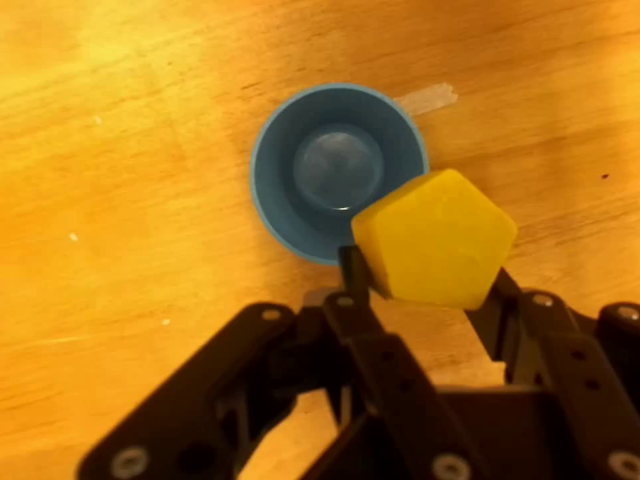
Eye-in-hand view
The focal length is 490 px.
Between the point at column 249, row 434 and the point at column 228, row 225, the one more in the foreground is the point at column 249, row 434.
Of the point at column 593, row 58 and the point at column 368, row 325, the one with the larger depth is the point at column 593, row 58.
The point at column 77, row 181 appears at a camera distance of 308 millimeters.
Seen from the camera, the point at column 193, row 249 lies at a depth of 311 millimeters.
